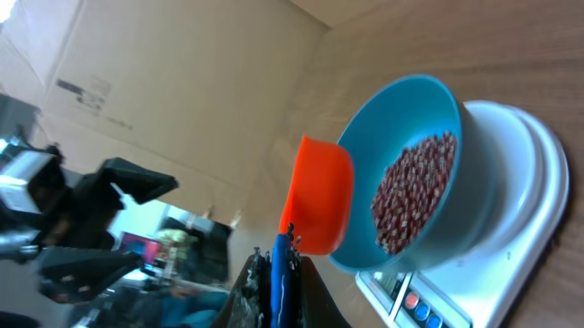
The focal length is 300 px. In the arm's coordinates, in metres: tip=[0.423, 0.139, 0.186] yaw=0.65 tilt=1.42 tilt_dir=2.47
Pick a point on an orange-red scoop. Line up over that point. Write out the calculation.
Orange-red scoop: at (317, 209)
Where the gripper would land: below the picture
Offset right in the picture ≈ -0.004 m
Offset up in the picture ≈ 0.036 m
Picture right, in the arm's axes = (cos(yaw), sin(yaw)) = (cos(0.65), sin(0.65)) = (0.796, 0.605)
Picture up, in the arm's axes = (-sin(yaw), cos(yaw)) = (-0.605, 0.796)
Move = offset right * picture right + offset up * picture up = -0.004 * (0.796, 0.605) + 0.036 * (-0.605, 0.796) = (-0.025, 0.026) m
Target = tip + move = (0.423, 0.139) + (-0.025, 0.026) = (0.398, 0.165) m
Length of the move = sqrt((-0.025)^2 + 0.026^2) = 0.036 m
Lined up to begin with (within 0.02 m)? 0.036 >= 0.02, so no
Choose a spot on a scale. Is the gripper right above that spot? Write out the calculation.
Scale: at (457, 295)
Where the gripper would land: below the picture
Offset right in the picture ≈ -0.045 m
Offset up in the picture ≈ 0.053 m
Picture right, in the arm's axes = (cos(yaw), sin(yaw)) = (cos(0.65), sin(0.65)) = (0.796, 0.605)
Picture up, in the arm's axes = (-sin(yaw), cos(yaw)) = (-0.605, 0.796)
Move = offset right * picture right + offset up * picture up = -0.045 * (0.796, 0.605) + 0.053 * (-0.605, 0.796) = (-0.068, 0.015) m
Target = tip + move = (0.423, 0.139) + (-0.068, 0.015) = (0.355, 0.154) m
Length of the move = sqrt((-0.068)^2 + 0.015^2) = 0.070 m
Lined up (within 0.02 m)? 0.070 >= 0.02, so no
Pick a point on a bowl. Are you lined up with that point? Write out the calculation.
Bowl: at (414, 110)
Where the gripper would land: below the picture
Offset right in the picture ≈ 0.013 m
Offset up in the picture ≈ 0.194 m
Picture right, in the arm's axes = (cos(yaw), sin(yaw)) = (cos(0.65), sin(0.65)) = (0.796, 0.605)
Picture up, in the arm's axes = (-sin(yaw), cos(yaw)) = (-0.605, 0.796)
Move = offset right * picture right + offset up * picture up = 0.013 * (0.796, 0.605) + 0.194 * (-0.605, 0.796) = (-0.107, 0.162) m
Target = tip + move = (0.423, 0.139) + (-0.107, 0.162) = (0.316, 0.301) m
Length of the move = sqrt((-0.107)^2 + 0.162^2) = 0.194 m
Lined up (within 0.02 m)? 0.194 >= 0.02, so no
